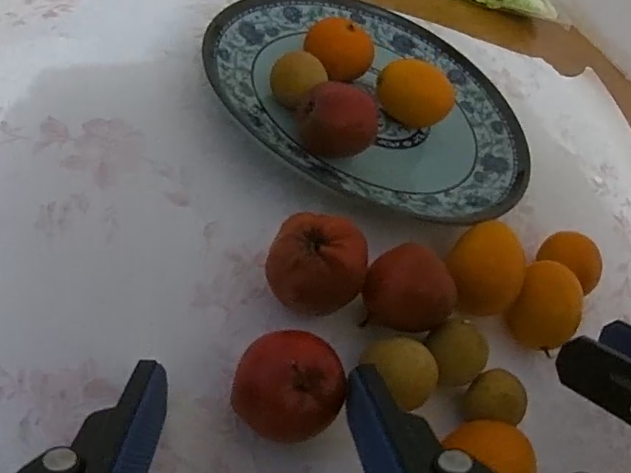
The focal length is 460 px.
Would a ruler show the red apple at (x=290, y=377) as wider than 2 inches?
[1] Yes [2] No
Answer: 2
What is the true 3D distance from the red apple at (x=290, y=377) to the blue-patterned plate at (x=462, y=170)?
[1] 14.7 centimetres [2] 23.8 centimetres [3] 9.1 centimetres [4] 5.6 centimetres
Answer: 1
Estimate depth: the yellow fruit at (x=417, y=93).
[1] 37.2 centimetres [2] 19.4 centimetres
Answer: 2
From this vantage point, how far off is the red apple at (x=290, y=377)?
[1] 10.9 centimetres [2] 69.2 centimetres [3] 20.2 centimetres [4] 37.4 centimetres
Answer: 1
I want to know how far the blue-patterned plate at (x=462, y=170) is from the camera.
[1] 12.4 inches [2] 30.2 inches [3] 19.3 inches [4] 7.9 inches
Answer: 4
